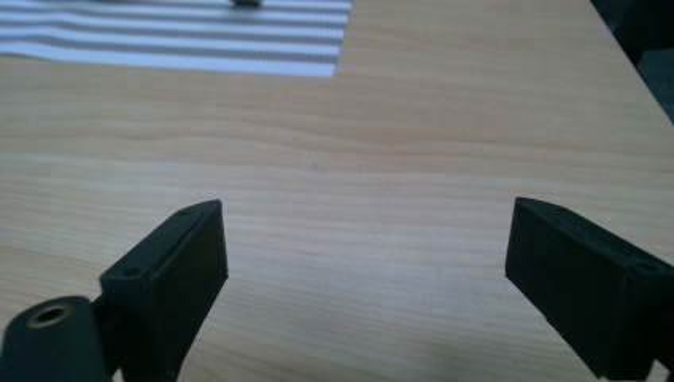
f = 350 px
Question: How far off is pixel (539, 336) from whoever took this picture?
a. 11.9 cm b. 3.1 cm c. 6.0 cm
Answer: a

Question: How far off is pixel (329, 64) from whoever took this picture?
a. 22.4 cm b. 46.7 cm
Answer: a

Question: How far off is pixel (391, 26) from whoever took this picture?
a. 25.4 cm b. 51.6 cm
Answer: a

